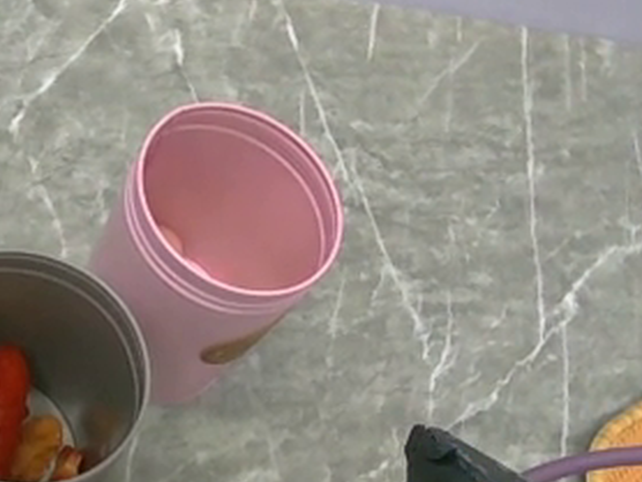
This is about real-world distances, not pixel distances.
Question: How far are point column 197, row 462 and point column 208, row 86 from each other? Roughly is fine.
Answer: approximately 28 centimeters

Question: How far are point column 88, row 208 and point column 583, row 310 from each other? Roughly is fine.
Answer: approximately 38 centimeters

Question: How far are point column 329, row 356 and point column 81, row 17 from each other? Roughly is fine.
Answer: approximately 30 centimeters

